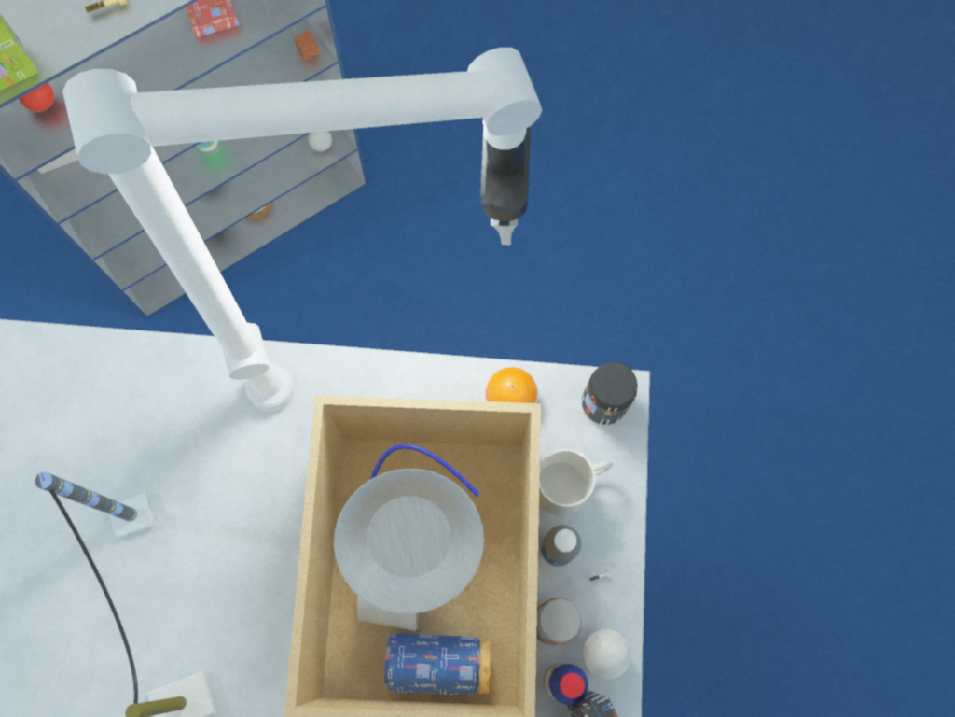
Q1. Say the depth of the plate at (408, 541). Don't use digits.
A1. One hundred twenty-four centimetres

Q2. Estimate depth: the ball at (606, 653). Don't use digits.
A2. One hundred twenty-seven centimetres

Q3. Who's closer to the camera, the spot at pixel (532, 369) or the jar at (437, 664)?
A3. The jar at (437, 664)

Q4. From the viewpoint of this shot, is the spot at pixel (287, 542) under 90 centimetres away?
A4. No

Q5. is the spot at pixel (460, 467) further away than 100 centimetres from cam
A5. Yes

